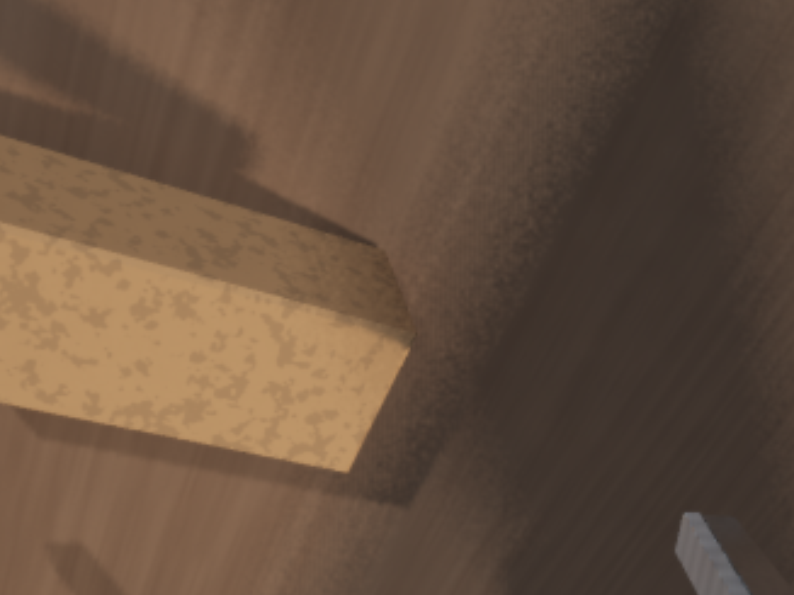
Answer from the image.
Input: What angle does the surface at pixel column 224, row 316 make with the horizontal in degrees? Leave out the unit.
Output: 0
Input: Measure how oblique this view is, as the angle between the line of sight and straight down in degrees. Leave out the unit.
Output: 33
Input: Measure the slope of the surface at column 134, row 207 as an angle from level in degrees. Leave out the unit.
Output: 90
